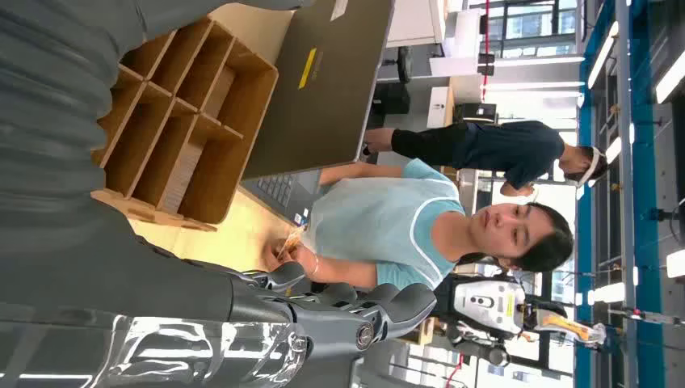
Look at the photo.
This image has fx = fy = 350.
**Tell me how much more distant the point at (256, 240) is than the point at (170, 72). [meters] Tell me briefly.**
By about 0.301m.

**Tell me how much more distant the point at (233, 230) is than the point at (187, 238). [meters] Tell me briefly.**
By about 0.088m.

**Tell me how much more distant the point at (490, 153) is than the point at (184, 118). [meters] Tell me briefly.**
By about 1.669m.

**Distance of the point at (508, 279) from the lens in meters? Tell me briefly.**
I'd estimate 2.064m.

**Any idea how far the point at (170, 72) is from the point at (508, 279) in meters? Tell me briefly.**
Roughly 2.171m in a straight line.

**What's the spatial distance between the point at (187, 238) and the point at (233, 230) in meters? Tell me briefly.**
I get 0.095m.

